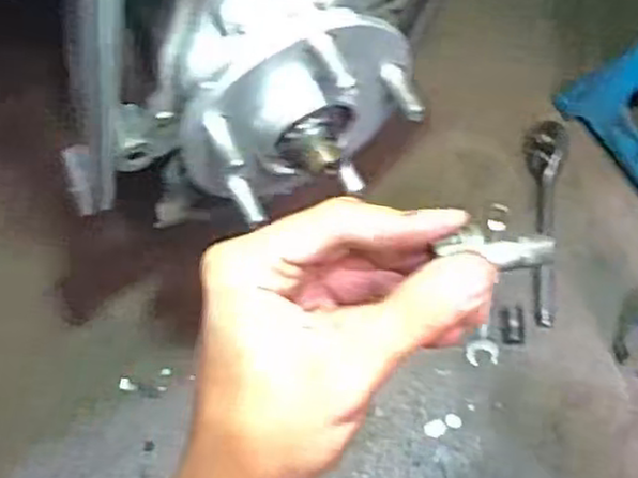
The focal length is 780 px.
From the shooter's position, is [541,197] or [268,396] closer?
[268,396]

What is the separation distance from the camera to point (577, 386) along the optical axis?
80.4cm

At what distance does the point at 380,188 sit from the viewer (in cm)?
86.4

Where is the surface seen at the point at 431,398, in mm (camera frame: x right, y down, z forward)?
(114, 163, 791)

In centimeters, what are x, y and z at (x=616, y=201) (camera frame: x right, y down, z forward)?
(32.7, -3.9, 89.2)

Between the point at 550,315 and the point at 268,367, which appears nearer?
the point at 268,367

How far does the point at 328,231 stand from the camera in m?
0.280

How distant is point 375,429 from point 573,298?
0.255 m

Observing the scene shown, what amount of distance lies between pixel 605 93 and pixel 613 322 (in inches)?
10.41

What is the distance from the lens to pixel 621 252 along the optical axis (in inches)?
34.23

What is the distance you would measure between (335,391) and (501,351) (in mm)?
582

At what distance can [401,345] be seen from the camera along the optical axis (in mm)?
265

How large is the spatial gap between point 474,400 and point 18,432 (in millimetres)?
467

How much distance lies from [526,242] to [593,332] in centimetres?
59.2

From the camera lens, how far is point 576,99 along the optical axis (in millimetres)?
925

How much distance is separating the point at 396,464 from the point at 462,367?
124 millimetres

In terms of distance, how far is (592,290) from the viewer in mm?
849

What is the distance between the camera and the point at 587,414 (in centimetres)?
79.3

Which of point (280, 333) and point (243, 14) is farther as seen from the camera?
point (243, 14)

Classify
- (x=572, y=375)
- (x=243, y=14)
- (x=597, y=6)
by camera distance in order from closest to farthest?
(x=243, y=14)
(x=572, y=375)
(x=597, y=6)

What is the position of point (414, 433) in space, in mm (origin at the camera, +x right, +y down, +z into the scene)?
(96, 195, 775)

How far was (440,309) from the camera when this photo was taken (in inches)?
10.36

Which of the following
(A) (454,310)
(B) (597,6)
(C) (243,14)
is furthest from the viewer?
(B) (597,6)
